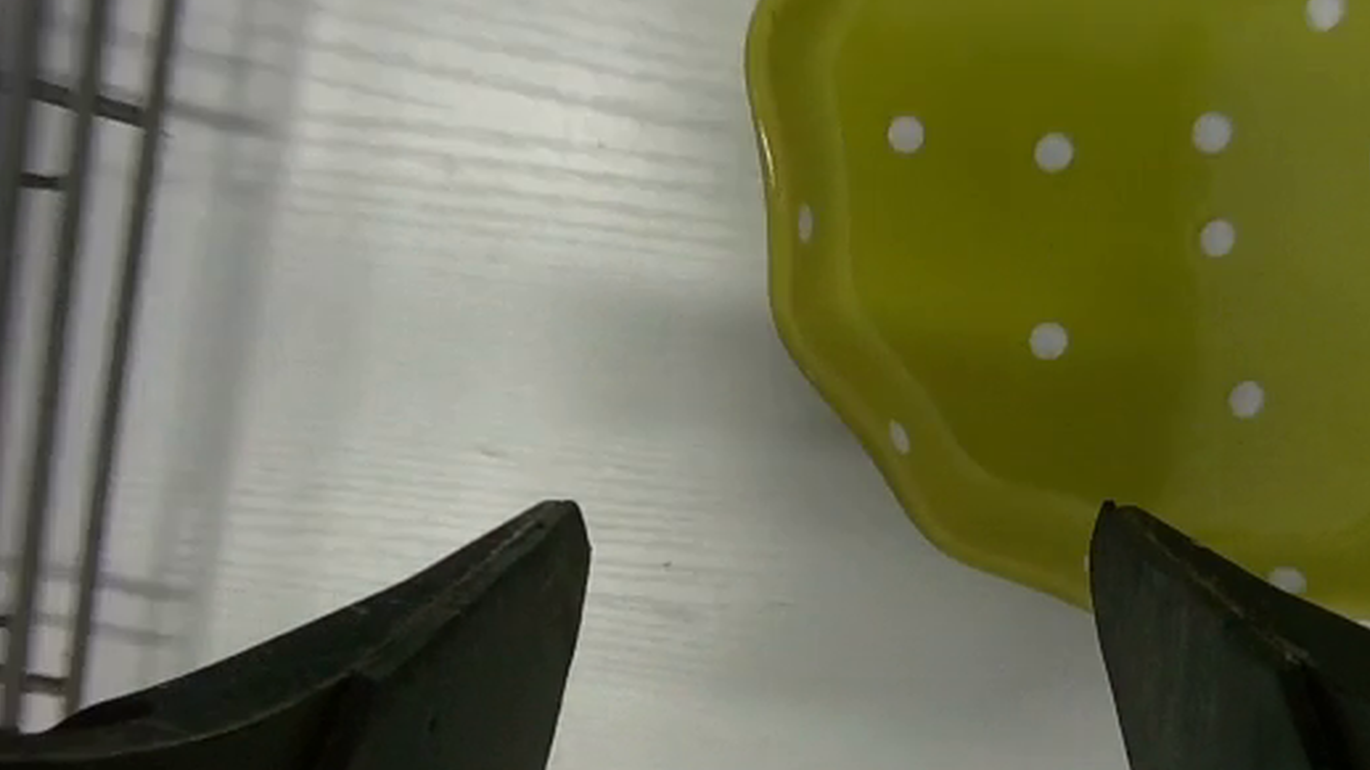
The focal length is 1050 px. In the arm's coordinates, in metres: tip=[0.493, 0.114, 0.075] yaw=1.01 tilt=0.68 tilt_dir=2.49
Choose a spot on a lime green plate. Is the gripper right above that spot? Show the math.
Lime green plate: pixel (1220, 109)
Where the gripper would land: (813, 423)
Gap right in the image ~ 0.079 m
Gap up in the image ~ 0.061 m
Image right, in the arm's axes = (cos(yaw), sin(yaw)) = (cos(1.01), sin(1.01)) = (0.532, 0.847)
Image up, in the arm's axes = (-sin(yaw), cos(yaw)) = (-0.847, 0.532)
Move = gap right * image right + gap up * image up = 0.079 * (0.532, 0.847) + 0.061 * (-0.847, 0.532) = (-0.010, 0.099) m
Target = tip + move = (0.493, 0.114) + (-0.010, 0.099) = (0.483, 0.213) m
Distance to move = sqrt((-0.010)**2 + 0.099**2) = 0.100 m
Lined up (within 0.02 m)? 0.100 >= 0.02, so no
